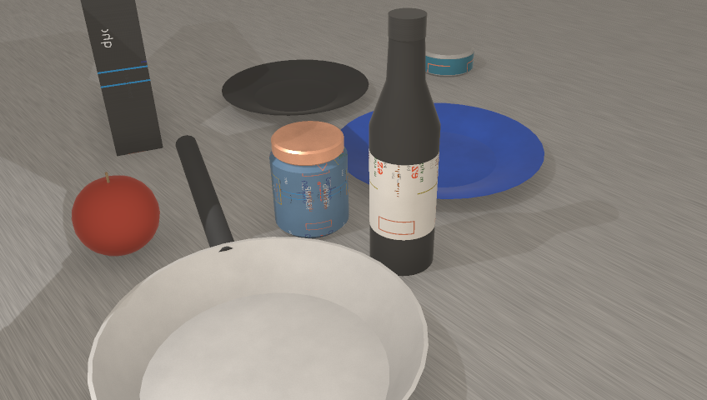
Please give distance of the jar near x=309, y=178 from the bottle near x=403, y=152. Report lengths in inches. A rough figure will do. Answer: 4 inches
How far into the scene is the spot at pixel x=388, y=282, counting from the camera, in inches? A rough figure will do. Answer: 21 inches
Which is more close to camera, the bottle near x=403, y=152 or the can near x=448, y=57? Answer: The bottle
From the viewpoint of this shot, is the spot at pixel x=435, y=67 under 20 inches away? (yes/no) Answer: No
